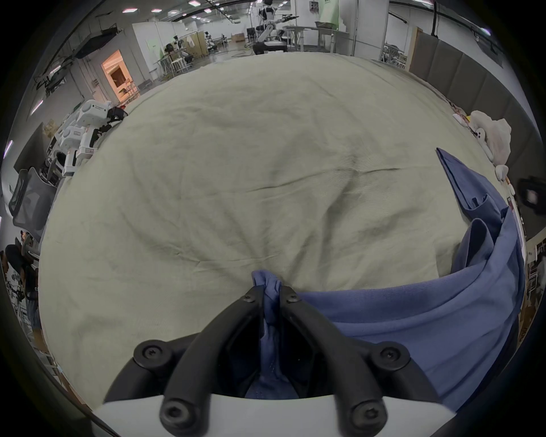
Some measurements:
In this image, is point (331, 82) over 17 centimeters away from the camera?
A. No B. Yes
B.
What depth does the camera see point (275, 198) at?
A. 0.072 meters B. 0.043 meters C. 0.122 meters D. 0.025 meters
C.
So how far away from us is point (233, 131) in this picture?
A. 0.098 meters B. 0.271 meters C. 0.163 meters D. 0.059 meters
C.
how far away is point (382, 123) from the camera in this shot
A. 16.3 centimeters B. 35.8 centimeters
A.
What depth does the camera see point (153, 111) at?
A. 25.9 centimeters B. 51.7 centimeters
A.
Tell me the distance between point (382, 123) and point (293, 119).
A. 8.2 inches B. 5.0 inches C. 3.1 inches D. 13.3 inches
B.
